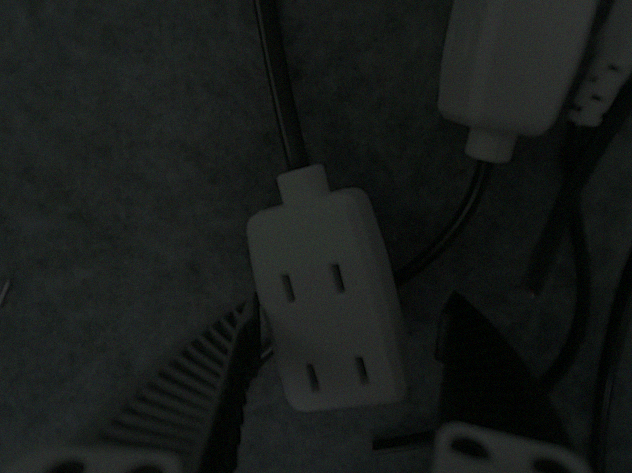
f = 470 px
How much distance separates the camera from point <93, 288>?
About 11.9 centimeters
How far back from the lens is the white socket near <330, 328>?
About 9.7 centimeters
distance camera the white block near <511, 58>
About 8.3 centimeters
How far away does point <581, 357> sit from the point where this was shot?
About 12.7 centimeters
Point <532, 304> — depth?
About 12.0 centimeters
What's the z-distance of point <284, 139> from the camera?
About 10.0 centimeters
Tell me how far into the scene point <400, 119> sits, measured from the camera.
About 10.6 centimeters
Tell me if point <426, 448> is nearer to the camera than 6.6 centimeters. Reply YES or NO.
NO
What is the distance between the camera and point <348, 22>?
About 10.0 centimeters
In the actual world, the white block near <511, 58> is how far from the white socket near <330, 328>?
About 6.0 centimeters
